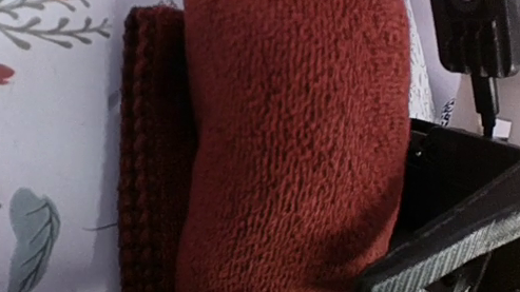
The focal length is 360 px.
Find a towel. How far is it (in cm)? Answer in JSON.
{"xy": [264, 132], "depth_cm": 7.8}
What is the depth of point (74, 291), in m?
0.075
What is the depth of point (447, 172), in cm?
13.3
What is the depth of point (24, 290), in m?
0.065
